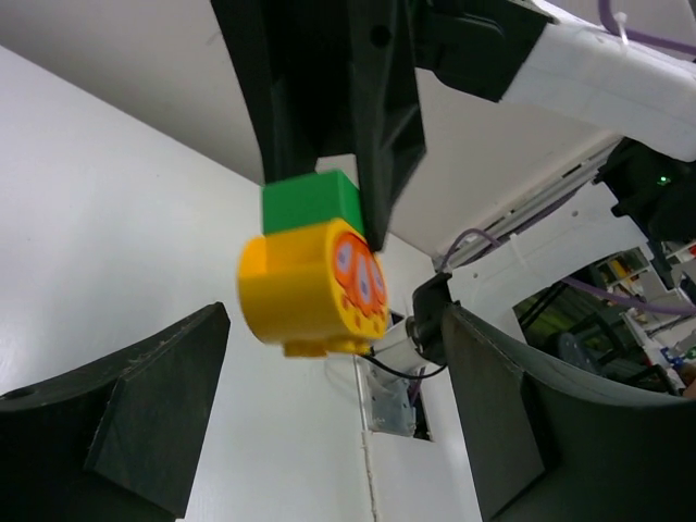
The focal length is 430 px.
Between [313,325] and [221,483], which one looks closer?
[313,325]

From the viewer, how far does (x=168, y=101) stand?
58.0cm

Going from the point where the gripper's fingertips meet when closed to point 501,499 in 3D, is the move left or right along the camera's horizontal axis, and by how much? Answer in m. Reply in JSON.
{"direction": "right", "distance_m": 0.040}

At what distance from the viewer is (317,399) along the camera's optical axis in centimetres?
49.0

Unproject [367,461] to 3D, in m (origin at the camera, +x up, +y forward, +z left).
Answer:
(-0.230, 0.488, -0.017)

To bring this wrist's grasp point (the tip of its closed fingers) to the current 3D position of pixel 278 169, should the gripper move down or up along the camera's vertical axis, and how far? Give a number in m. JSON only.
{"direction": "up", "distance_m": 0.057}

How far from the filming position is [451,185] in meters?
0.77

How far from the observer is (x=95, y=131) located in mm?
480

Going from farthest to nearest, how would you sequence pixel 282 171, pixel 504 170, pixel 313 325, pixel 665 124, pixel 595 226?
1. pixel 504 170
2. pixel 595 226
3. pixel 665 124
4. pixel 282 171
5. pixel 313 325

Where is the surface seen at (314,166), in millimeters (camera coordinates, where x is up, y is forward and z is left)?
(49, 221, 19)

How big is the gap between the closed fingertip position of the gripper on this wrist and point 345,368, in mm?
420

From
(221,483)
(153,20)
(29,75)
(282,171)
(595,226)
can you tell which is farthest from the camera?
(153,20)

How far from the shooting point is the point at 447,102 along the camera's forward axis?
2.115 feet

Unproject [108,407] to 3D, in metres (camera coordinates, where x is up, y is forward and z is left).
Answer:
(-0.027, 0.077, 0.045)

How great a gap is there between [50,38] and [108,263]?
310 millimetres

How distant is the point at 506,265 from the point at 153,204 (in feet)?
1.31

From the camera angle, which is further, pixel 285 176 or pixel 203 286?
pixel 203 286

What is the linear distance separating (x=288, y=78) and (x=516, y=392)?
0.543 ft

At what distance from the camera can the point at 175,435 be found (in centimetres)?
10.6

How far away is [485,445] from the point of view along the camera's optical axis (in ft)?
0.34

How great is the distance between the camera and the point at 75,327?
351mm

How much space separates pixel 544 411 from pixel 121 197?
0.48 meters

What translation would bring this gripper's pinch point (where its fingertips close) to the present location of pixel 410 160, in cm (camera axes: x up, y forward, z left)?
(6.9, 6.3, -3.6)

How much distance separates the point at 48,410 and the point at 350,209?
110 mm

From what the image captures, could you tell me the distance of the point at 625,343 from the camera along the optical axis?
66.46 inches

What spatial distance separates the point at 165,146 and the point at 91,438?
1.791ft

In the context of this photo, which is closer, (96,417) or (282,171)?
(96,417)
